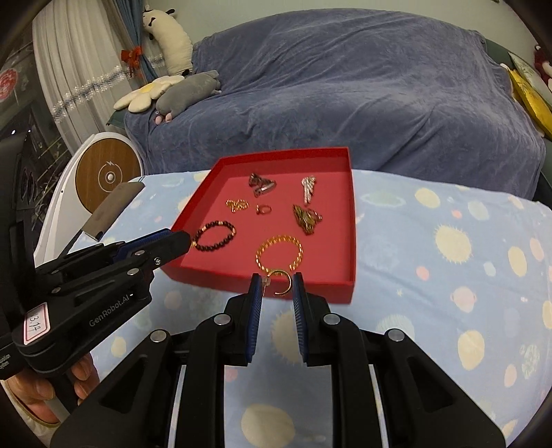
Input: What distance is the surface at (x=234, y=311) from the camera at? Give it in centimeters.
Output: 8.7
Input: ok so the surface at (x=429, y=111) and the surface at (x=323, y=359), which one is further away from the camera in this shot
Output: surface at (x=429, y=111)
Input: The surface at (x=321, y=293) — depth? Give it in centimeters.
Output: 19.0
